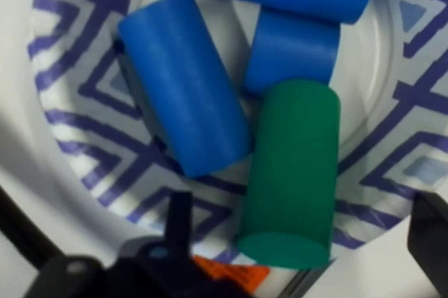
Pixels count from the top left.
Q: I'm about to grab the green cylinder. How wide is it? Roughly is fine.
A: 3 centimeters
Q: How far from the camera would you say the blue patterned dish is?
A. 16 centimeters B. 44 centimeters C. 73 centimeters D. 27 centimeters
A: A
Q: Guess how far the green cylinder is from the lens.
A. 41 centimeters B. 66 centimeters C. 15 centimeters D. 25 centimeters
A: C
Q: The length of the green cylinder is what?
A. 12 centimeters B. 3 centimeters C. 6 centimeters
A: C
